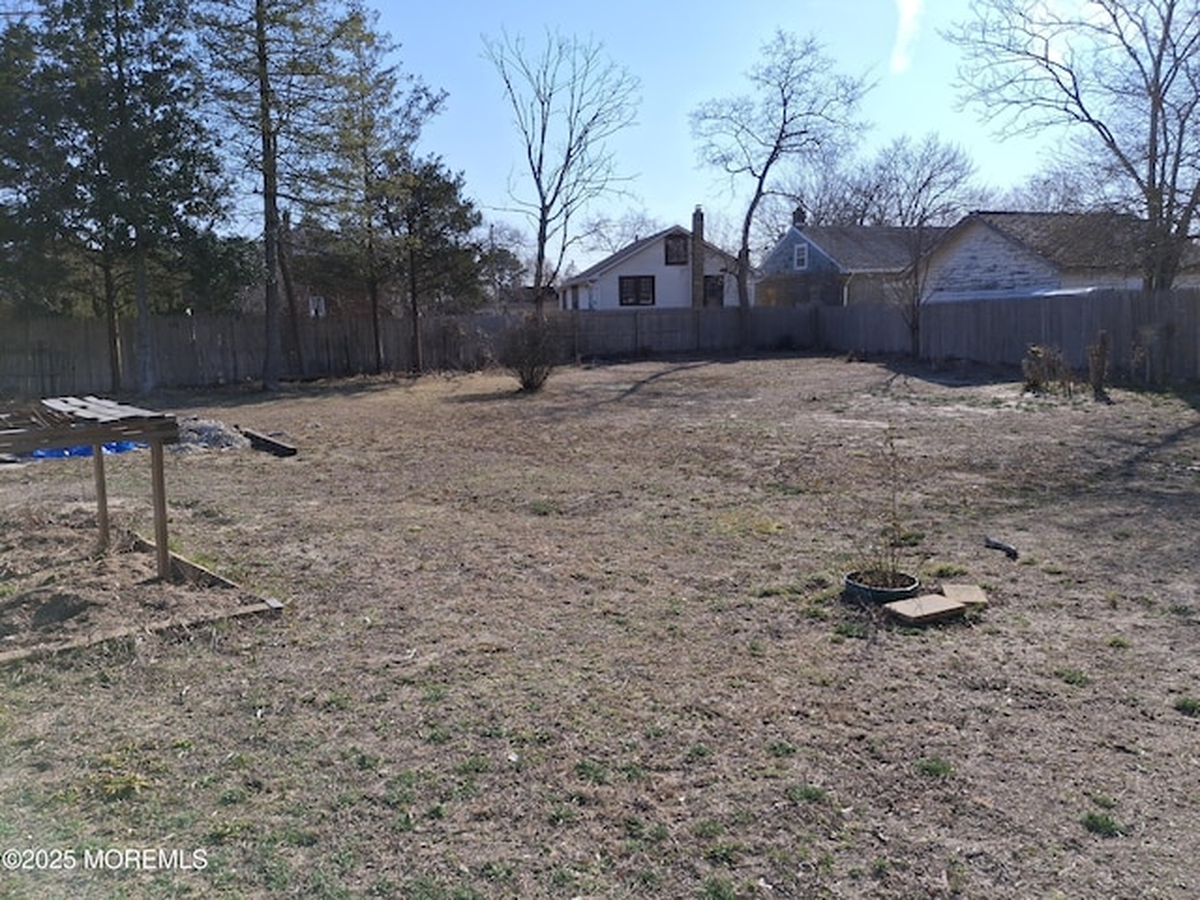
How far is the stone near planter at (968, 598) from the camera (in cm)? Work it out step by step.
Opposite edges: (943, 595), (988, 598)
Actual span ≈ 23.8 cm
Apparent span = sqrt((988 - 943)^2 + (598 - 595)^2) = 45 px
Focal length ≈ 900 px
Depth = focal length * actual span / apparent span = 900 * 23.8 / 45 = 476.0 cm
